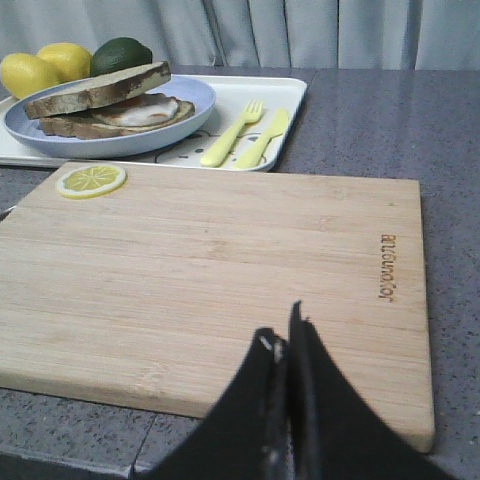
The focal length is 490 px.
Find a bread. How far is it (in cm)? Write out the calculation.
Position in the image: (103, 90)
Opposite edges: (26, 112), (170, 71)
Span in pixels = √((170 − 26)² + (112 − 71)²) = 150 px
True span ≈ 15.8 cm
Depth = focal length × true span / span in pixels = 490 × 15.8 / 150 = 51.6 cm
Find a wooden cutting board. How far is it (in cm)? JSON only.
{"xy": [127, 297], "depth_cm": 31.4}
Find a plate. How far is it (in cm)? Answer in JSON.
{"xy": [190, 89], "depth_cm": 61.3}
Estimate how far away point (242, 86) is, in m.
0.670
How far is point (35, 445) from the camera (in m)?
0.251
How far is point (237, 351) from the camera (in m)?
0.274
